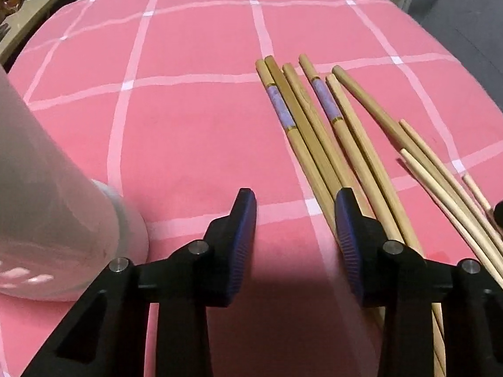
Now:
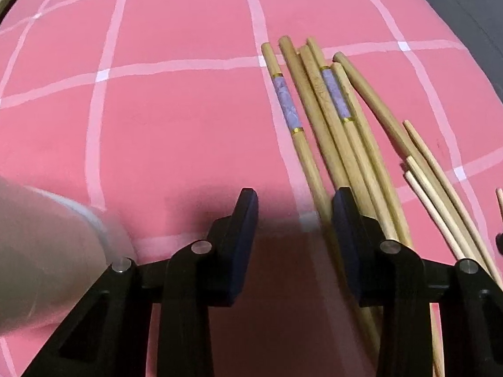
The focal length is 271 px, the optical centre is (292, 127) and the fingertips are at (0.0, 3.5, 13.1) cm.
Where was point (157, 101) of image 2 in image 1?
[176, 107]
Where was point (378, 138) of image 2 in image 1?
[376, 135]
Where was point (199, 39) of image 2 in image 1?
[214, 58]
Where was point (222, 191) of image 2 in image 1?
[230, 179]
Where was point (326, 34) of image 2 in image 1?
[326, 53]
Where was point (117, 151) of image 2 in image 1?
[138, 146]
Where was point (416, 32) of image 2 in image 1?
[409, 48]
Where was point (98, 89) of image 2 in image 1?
[123, 96]
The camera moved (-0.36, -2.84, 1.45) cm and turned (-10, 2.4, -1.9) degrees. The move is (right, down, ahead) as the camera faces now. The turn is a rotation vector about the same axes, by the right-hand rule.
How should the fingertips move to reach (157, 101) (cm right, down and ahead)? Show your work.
Match in image 1: (176, 107)
Lens distortion: large, but it mostly cancels out here
With the camera's turn undone = (176, 107) rotated by (10, -2.4, 1.9) degrees = (160, 53)
Disparity in y = 53 - 101 = -48 px
Pixels from centre = 53 - 127 = -74 px
Depth = (focal length * move down - pixels from centre * move ahead) / disparity = (271 * (-2.84) - (-74) * 1.45) / (-48) = (-769.64 - (-107.3)) / (-48) = -662.34 / (-48) = 13.8 cm
Right of the camera ≈ -7.6 cm
Down from the camera ≈ -1.5 cm
Offset = (right, down, depth) - fingertips = (-7.6, -1.5, 13.8) - (0.0, 3.5, 13.1) = (-7.6, -5.0, 0.7) cm
Between the fingers? no
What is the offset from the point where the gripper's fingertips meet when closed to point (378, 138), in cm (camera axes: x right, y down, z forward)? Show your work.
Match in image 1: (376, 135)
Lens distortion: small
With the camera's turn undone = (376, 135) rotated by (10, -2.4, 1.9) degrees = (365, 90)
Disparity in y = 90 - 138 = -48 px
Pixels from centre = 90 - 127 = -37 px
Depth = (focal length * move down - pixels from centre * move ahead) / disparity = (271 * (-2.84) - (-37) * 1.45) / (-48) = (-769.64 - (-53.65)) / (-48) = -715.99 / (-48) = 14.9 cm
Right of the camera ≈ 4.9 cm
Down from the camera ≈ 0.6 cm
Offset = (right, down, depth) - fingertips = (4.9, 0.6, 14.9) - (0.0, 3.5, 13.1) = (4.9, -2.9, 1.8) cm
Between the fingers? no
